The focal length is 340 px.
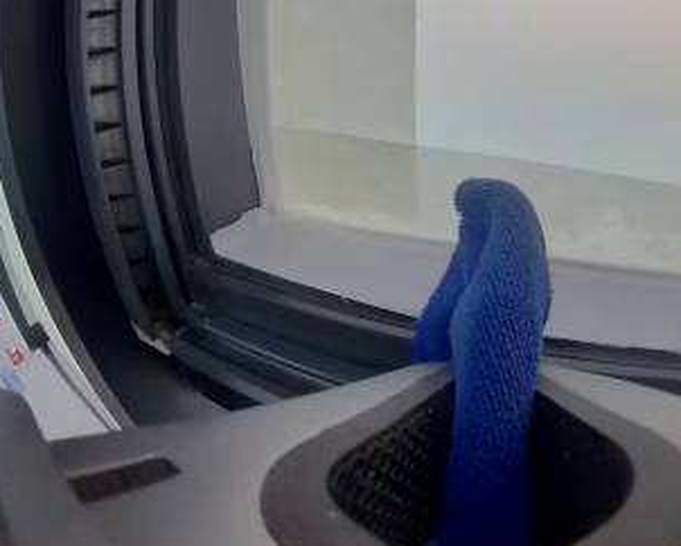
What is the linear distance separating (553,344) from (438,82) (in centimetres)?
11.2

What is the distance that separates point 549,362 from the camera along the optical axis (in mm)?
93

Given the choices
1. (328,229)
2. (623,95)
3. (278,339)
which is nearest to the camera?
(623,95)

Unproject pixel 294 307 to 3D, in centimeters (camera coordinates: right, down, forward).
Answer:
(-1.8, 1.3, 14.2)

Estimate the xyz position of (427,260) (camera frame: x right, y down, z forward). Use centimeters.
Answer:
(3.7, -0.5, 14.7)

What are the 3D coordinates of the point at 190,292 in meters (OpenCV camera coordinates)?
(-0.075, 0.011, 0.182)

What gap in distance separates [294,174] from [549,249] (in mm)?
137

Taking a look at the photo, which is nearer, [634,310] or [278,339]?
[634,310]

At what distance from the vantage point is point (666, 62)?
2.63 inches

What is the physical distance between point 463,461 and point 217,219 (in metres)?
0.15

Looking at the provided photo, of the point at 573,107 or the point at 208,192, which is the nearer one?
the point at 573,107

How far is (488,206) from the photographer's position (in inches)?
3.62

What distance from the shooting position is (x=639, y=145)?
0.09 m

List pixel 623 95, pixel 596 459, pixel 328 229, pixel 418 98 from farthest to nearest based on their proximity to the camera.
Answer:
pixel 328 229 → pixel 418 98 → pixel 623 95 → pixel 596 459

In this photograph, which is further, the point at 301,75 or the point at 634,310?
the point at 301,75

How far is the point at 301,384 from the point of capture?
139 millimetres

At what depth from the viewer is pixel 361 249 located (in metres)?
0.16

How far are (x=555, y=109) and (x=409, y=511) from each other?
0.14 meters

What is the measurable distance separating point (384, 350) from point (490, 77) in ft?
0.37

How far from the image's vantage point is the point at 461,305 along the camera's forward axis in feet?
0.29

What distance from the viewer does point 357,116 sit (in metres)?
0.15

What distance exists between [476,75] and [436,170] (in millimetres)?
46

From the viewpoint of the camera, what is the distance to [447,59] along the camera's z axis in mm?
116
